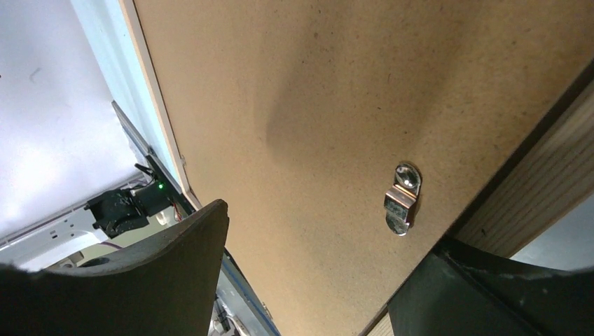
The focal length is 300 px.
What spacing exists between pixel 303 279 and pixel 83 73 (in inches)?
29.61

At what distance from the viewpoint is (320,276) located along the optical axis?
197mm

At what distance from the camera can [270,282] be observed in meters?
0.308

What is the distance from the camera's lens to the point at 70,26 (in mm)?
621

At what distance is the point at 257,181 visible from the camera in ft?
0.731

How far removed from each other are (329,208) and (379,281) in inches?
1.61

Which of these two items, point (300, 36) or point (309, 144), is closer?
point (300, 36)

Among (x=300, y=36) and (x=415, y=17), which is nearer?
(x=415, y=17)

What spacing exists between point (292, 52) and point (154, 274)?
10.0 centimetres

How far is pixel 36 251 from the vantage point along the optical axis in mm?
518

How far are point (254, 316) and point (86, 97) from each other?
65.3 centimetres

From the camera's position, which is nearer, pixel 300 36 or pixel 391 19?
pixel 391 19

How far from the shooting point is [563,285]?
0.144 ft

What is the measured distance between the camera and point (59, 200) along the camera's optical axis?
2.797ft

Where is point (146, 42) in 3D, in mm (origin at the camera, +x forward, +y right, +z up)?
(312, -159, 133)

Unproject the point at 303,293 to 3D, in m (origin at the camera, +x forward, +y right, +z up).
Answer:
(0.240, 0.003, -0.099)

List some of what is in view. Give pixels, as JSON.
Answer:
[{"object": "metal clip", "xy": [402, 198]}]

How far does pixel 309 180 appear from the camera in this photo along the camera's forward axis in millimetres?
159
